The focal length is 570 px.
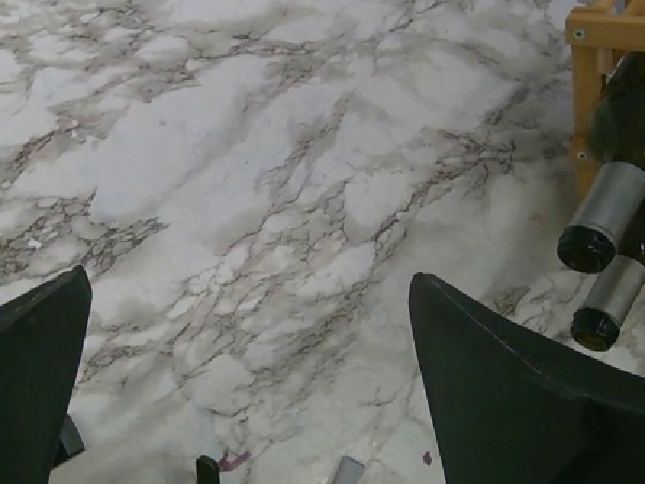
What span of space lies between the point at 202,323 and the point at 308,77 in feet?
0.748

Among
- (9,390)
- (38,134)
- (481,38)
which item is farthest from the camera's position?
(481,38)

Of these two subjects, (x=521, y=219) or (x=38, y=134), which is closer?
(x=38, y=134)

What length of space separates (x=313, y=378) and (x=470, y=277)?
0.162 metres

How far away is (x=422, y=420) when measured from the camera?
0.439m

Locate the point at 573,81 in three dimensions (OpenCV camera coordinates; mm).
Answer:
(180, -116, 418)

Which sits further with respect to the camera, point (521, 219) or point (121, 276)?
point (521, 219)

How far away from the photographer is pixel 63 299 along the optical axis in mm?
125

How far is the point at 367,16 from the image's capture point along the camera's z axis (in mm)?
524

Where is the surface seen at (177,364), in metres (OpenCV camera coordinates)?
(-0.100, 0.084, 0.387)

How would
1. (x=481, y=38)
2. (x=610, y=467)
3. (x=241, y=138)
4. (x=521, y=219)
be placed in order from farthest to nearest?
(x=481, y=38) > (x=521, y=219) > (x=241, y=138) > (x=610, y=467)

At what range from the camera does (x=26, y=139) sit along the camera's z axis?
1.276ft

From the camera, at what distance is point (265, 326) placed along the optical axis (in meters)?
0.416

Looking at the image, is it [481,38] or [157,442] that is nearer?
[157,442]

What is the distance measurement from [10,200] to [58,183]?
3.4cm

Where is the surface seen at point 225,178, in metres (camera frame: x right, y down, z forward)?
(-0.075, -0.049, 0.434)

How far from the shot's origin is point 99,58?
42.3 cm

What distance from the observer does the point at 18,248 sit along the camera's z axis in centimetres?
36.9

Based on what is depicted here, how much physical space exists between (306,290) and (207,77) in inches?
7.45

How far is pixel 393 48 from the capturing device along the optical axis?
0.524m

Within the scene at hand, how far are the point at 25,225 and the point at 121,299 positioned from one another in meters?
0.083

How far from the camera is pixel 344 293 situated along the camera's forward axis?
0.444 m

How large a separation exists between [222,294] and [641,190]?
0.276 meters
